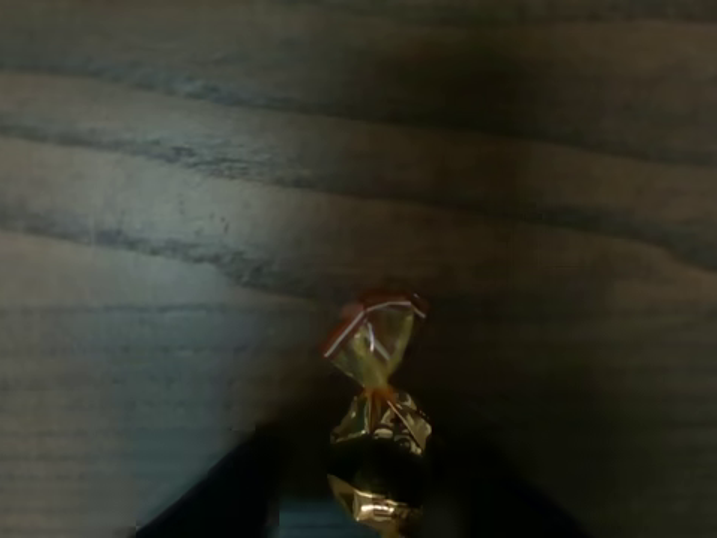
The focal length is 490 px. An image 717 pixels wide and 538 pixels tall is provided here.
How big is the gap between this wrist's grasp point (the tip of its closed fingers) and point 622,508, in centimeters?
5.5

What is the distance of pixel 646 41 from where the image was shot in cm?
8.7

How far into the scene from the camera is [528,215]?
92 mm

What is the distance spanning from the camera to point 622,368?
0.095 meters

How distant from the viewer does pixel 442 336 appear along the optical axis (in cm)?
9.5

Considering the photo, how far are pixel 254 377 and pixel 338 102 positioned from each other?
5.4 cm

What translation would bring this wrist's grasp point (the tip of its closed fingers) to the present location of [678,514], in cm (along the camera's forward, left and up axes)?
(0.0, -6.4, -2.0)

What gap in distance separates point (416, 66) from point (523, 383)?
64 mm

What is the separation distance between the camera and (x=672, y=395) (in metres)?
0.096

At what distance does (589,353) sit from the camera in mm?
95

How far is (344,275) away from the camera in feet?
0.307

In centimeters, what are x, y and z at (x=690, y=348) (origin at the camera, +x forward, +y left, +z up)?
(9.4, -6.6, -1.6)

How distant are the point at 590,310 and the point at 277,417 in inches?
2.56

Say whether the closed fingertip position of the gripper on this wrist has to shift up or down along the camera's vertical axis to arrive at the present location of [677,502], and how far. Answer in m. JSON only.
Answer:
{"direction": "down", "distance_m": 0.017}

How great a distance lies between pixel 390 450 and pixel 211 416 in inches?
1.43

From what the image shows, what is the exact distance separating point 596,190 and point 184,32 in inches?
3.16

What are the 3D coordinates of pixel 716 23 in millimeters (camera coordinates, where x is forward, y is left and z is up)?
(87, -65, 45)

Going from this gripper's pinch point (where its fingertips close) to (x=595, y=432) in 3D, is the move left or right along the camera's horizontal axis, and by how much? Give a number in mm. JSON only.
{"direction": "right", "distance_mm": 45}

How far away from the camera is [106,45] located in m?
0.087

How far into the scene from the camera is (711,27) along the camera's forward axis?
87mm

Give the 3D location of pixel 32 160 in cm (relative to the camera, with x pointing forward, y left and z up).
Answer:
(9.0, 5.9, 2.0)

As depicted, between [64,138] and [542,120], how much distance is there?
0.285 feet
